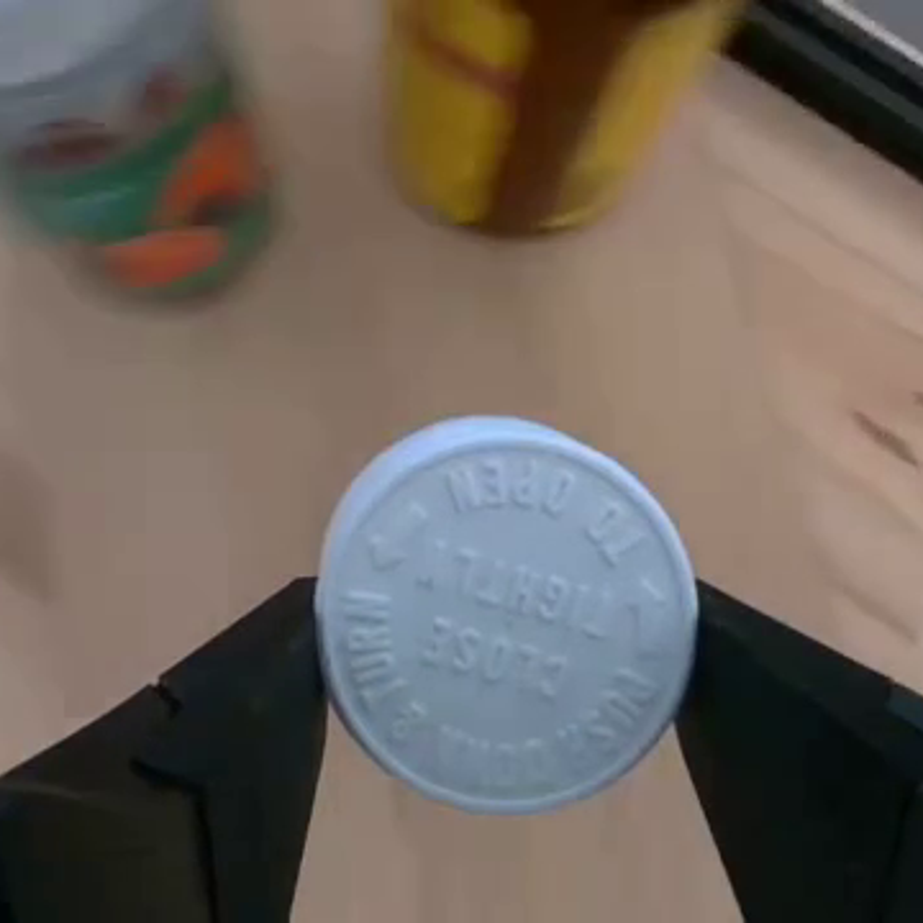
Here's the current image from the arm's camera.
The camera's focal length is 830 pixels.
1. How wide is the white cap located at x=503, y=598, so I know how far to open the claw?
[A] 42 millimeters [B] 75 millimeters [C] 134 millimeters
[A] 42 millimeters
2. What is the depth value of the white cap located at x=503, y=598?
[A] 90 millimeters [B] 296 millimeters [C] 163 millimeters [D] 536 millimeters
[A] 90 millimeters
